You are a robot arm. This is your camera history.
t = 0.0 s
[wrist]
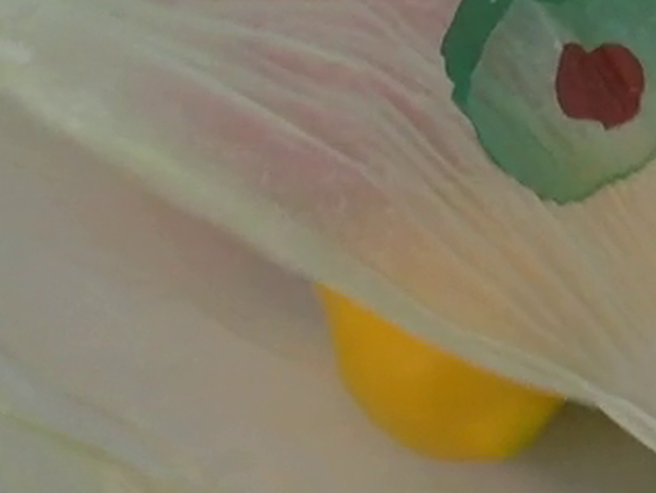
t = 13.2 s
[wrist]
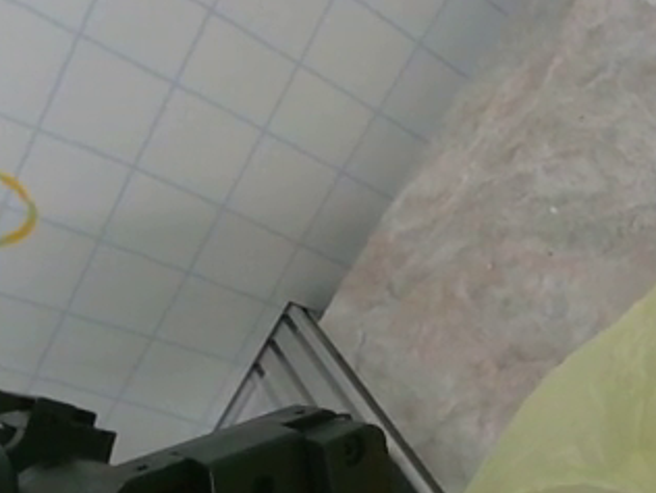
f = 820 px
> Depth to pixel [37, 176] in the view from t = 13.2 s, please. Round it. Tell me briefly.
26 inches or so.
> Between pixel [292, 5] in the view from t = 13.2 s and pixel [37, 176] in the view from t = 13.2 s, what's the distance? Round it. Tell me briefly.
roughly 10 inches
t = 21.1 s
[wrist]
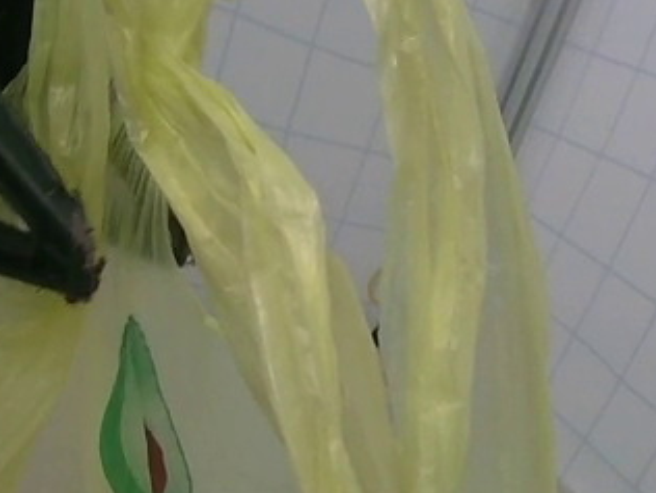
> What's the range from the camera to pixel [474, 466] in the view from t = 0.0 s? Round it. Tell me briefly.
Roughly 8 inches from the viewpoint.
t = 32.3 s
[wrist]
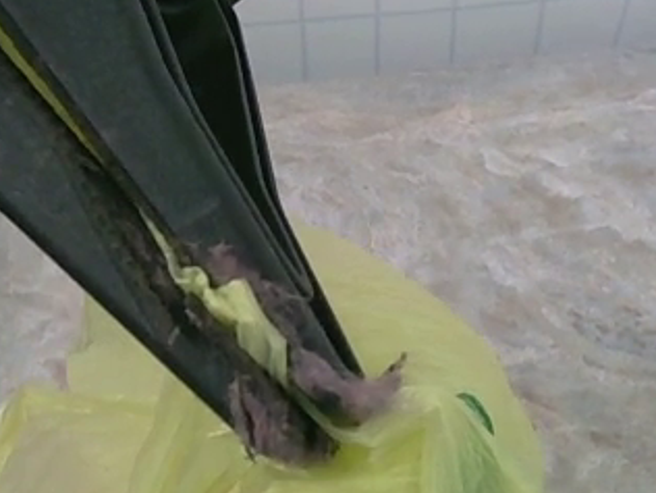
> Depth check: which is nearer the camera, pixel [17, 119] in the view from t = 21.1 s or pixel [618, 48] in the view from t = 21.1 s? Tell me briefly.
Pixel [17, 119] in the view from t = 21.1 s, it seems.
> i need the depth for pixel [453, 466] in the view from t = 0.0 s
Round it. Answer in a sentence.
That's 9 inches.
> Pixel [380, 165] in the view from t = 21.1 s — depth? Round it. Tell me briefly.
Close to 35 inches.
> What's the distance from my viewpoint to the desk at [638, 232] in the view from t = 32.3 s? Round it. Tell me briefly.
21 inches.
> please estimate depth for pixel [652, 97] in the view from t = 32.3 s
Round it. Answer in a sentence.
That's 26 inches.
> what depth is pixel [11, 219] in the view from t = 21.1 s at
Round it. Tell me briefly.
7 inches or so.
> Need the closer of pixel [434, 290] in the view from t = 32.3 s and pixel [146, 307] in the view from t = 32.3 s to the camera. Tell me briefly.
Closer: pixel [146, 307] in the view from t = 32.3 s
